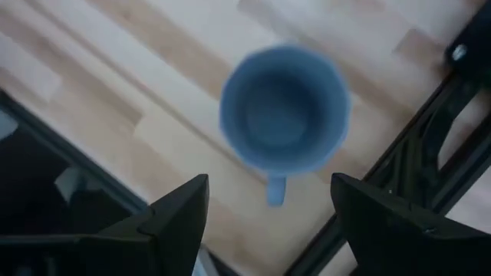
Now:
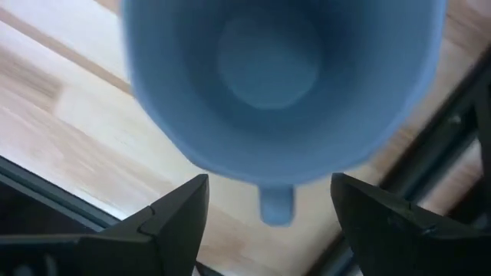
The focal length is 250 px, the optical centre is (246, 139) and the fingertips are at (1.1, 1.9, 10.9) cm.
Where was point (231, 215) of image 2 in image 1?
[236, 213]
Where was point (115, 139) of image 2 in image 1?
[170, 154]
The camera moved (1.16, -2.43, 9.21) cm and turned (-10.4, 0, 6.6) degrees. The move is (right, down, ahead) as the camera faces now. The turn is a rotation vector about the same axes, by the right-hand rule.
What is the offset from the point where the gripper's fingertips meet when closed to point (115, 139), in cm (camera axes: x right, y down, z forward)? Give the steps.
In image 1: (170, 154)
Lens distortion: small
Without the rotation = (170, 154) rotated by (10.4, 0, -6.6) degrees = (169, 117)
Disparity in x = 169 - 115 = 54 px
Pixels from centre = 169 - 246 = -77 px
Depth = (focal length × move right - pixels from centre × move ahead) / disparity = (250 × 1.16 - (-77) × 9.21) / 54 = (290 - (-709.17)) / 54 = 999.17 / 54 = 18.5 cm
Right of the camera = (x - centre x) × depth / focal length = (115 - 246) × 18.5 / 250 = -9.7 cm
Down from the camera = (y - centre y) × depth / focal length = (139 - 139) × 18.5 / 250 = 0.0 cm
Offset = (right, down, depth) - fingertips = (-9.7, 0.0, 18.5) - (1.1, 1.9, 10.9) = (-10.8, -1.9, 7.6) cm
Between the fingers? no
